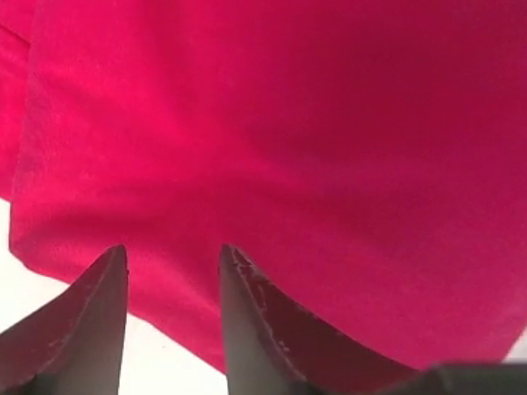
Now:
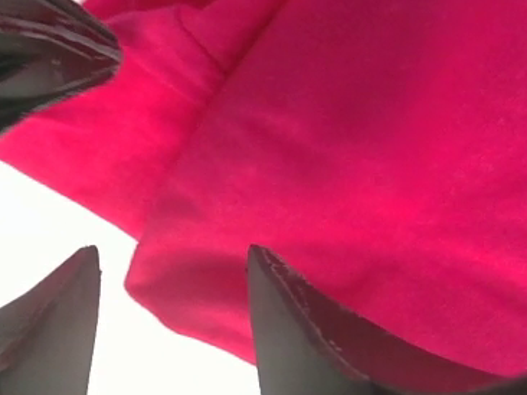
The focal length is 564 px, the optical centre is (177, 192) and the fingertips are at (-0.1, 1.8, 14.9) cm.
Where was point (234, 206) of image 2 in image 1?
[58, 153]
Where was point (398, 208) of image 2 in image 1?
[182, 136]
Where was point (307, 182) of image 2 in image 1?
[106, 124]
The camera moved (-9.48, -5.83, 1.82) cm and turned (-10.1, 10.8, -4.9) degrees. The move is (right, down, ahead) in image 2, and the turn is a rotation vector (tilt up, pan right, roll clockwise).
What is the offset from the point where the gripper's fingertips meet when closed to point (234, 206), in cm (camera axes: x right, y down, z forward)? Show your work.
In image 1: (58, 153)
Lens distortion: small
Without the rotation = (58, 153) rotated by (10.1, -10.8, 4.9) degrees = (-56, 29)
Parallax in x = -56 − 234 = -290 px
Pixels from centre = -56 − 177 = -233 px
Depth = (focal length × move right − pixels from centre × move ahead) ÷ parallax = (564 × (-9.48) − (-233) × 1.82) ÷ (-290) = (-5346.72 − (-424.06)) ÷ (-290) = -4922.66 ÷ (-290) = 17.0 cm
Right of the camera = (x − centre x) × depth ÷ focal length = (234 − 177) × 17.0 ÷ 564 = 1.7 cm
Down from the camera = (y − centre y) × depth ÷ focal length = (206 − 192) × 17.0 ÷ 564 = 0.4 cm
Offset = (right, down, depth) − fingertips = (1.7, 0.4, 17.0) − (-0.1, 1.8, 14.9) = (1.8, -1.4, 2.1) cm
Between the fingers? no
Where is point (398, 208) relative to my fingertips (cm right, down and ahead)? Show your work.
In image 1: (182, 136)
Lens distortion: small
Without the rotation = (182, 136) rotated by (10.1, -10.8, 4.9) degrees = (82, 27)
Parallax in x = 82 − 398 = -316 px
Pixels from centre = 82 − 177 = -95 px
Depth = (focal length × move right − pixels from centre × move ahead) ÷ parallax = (564 × (-9.48) − (-95) × 1.82) ÷ (-316) = (-5346.72 − (-172.9)) ÷ (-316) = -5173.82 ÷ (-316) = 16.4 cm
Right of the camera = (x − centre x) × depth ÷ focal length = (398 − 177) × 16.4 ÷ 564 = 6.4 cm
Down from the camera = (y − centre y) × depth ÷ focal length = (208 − 192) × 16.4 ÷ 564 = 0.5 cm
Offset = (right, down, depth) − fingertips = (6.4, 0.5, 16.4) − (-0.1, 1.8, 14.9) = (6.5, -1.3, 1.5) cm
Between the fingers? no
